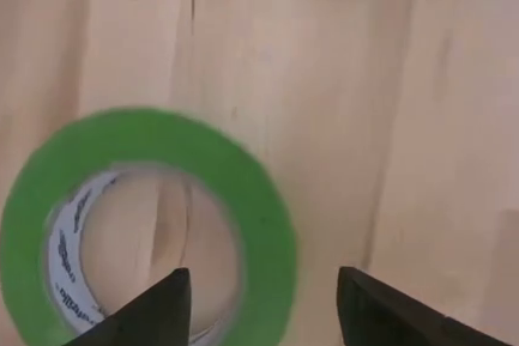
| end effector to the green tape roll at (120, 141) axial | 5.1 cm |
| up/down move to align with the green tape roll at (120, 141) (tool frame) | Up 3.1 cm |
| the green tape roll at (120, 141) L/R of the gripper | Left |
